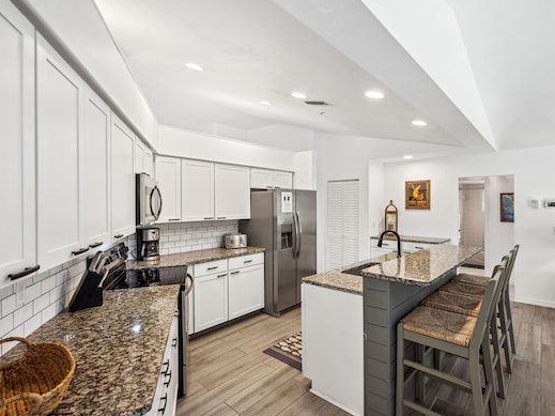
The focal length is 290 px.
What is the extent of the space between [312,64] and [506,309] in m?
2.90

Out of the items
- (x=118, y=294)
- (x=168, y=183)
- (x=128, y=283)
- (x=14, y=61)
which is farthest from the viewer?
(x=168, y=183)

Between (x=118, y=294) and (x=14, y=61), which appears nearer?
(x=14, y=61)

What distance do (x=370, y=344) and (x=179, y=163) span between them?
279 cm

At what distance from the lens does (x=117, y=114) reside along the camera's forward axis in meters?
1.94

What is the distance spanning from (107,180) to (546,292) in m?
5.39

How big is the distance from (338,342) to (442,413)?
884mm

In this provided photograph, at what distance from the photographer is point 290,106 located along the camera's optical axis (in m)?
3.14

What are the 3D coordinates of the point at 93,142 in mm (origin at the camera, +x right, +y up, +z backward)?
(-926, 332, -1519)

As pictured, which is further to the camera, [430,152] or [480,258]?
[480,258]

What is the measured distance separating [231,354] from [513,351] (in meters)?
2.80

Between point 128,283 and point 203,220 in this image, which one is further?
point 203,220

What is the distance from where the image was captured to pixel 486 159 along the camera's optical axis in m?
4.23

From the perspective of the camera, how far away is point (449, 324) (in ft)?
6.01

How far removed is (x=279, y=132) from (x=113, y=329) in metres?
4.34

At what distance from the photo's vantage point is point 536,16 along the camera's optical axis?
1.86 meters

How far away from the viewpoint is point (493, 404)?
70.1 inches

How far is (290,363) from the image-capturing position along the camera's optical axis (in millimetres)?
2794

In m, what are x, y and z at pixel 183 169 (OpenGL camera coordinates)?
(-1.12, 0.46, -3.54)

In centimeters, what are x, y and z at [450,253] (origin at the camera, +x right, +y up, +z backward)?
(152, -40, -245)

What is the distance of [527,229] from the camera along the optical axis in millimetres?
3949

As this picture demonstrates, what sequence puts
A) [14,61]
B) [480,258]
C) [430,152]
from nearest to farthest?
[14,61]
[430,152]
[480,258]

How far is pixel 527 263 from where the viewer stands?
3.97 metres
